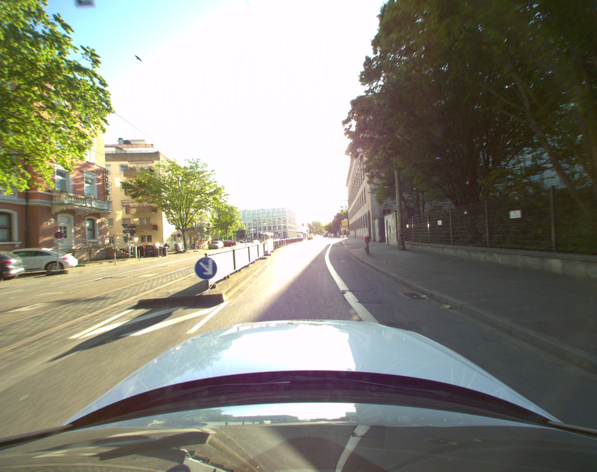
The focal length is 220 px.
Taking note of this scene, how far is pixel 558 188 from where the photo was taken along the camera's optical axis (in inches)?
299

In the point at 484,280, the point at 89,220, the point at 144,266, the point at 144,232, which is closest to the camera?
the point at 484,280

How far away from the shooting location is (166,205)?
97.7 ft

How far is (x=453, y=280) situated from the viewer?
6.22m

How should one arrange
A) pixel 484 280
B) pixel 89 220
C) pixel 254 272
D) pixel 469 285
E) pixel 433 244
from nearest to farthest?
pixel 469 285, pixel 484 280, pixel 254 272, pixel 433 244, pixel 89 220

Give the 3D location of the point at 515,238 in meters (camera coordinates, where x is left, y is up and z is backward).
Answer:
(-8.33, -0.16, -8.76)

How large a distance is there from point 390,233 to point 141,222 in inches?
1424

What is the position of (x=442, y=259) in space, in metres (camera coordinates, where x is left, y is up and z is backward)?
(-5.98, -1.05, -9.58)

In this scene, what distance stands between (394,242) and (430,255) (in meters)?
9.95

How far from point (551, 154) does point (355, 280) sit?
7.03 metres

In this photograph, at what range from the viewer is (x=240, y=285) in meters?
6.93

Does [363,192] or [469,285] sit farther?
[363,192]

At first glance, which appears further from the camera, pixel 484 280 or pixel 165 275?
pixel 165 275

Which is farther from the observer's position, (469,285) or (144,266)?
(144,266)

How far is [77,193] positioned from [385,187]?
88.3 feet

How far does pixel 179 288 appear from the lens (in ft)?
20.6

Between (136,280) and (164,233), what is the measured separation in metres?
30.9

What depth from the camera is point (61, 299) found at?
6179mm

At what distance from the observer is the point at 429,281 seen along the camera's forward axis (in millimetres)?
6335

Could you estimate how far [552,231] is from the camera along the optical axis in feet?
21.4

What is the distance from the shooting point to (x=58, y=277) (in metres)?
12.2

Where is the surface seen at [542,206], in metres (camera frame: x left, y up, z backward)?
(-7.59, 0.88, -7.08)

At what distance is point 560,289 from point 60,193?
28.3 m
